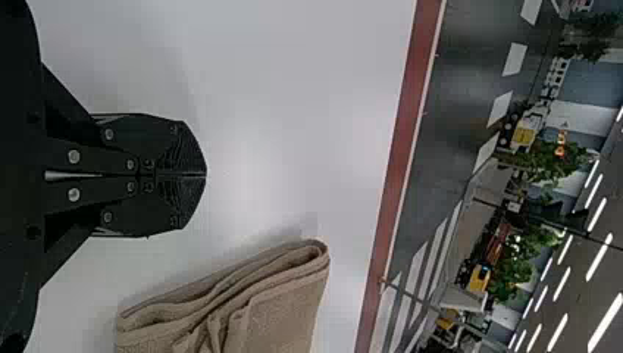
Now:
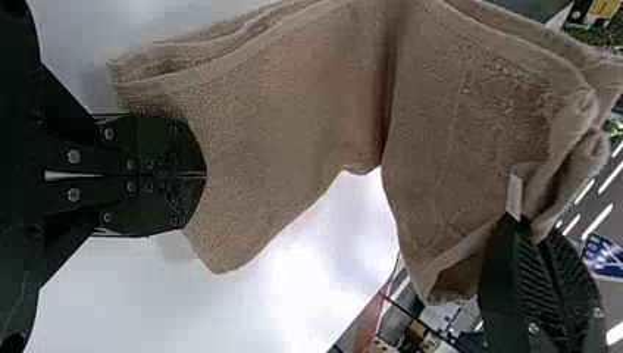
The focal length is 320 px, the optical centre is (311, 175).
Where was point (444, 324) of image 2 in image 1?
out of view
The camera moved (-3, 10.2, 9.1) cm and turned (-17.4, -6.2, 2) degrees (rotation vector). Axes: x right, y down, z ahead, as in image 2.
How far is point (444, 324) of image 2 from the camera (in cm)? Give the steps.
Same point in image 1: out of view, so can't triangulate
Depth ≈ 768.1 cm
